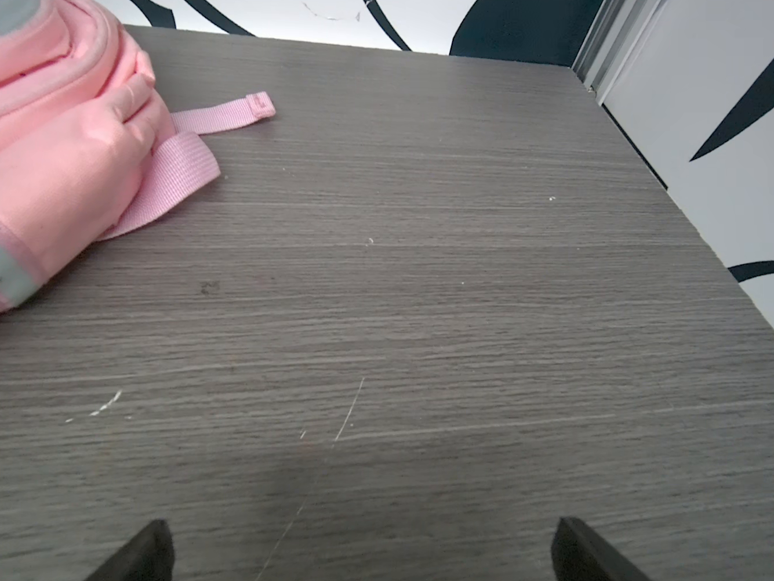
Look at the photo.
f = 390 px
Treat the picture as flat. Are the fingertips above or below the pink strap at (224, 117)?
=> below
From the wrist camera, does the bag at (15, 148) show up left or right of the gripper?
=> left
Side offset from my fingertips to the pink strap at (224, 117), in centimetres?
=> 9.3 cm to the left
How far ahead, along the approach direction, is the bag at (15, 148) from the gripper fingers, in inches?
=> about 4.0 in
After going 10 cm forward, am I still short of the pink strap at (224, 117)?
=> yep
